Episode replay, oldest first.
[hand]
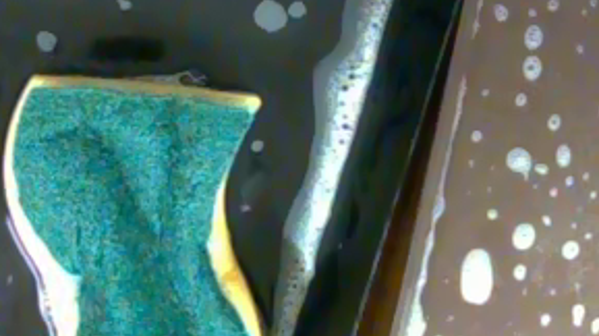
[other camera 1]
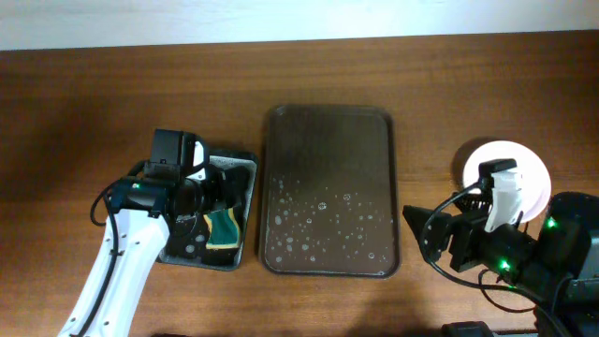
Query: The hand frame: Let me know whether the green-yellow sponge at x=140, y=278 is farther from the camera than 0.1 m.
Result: Yes.
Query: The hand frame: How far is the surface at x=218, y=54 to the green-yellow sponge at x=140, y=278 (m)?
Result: 0.076 m.
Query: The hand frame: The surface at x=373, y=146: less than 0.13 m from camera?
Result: No.
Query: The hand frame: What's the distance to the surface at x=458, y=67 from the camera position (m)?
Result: 0.243 m.
